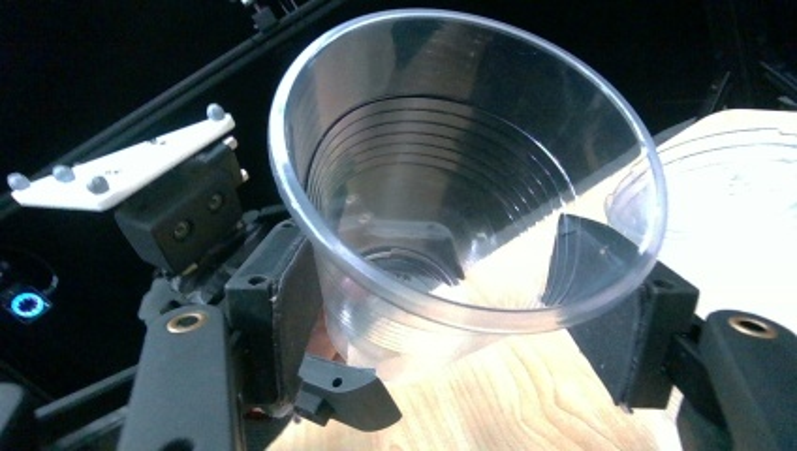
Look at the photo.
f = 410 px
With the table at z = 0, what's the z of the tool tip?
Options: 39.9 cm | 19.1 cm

19.1 cm

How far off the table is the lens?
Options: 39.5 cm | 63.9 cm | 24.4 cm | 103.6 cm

24.4 cm

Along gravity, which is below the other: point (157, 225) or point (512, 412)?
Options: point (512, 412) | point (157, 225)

point (512, 412)

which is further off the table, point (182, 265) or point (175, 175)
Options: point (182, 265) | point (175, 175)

point (175, 175)

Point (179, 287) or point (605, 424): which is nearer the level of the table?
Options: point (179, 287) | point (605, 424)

point (605, 424)

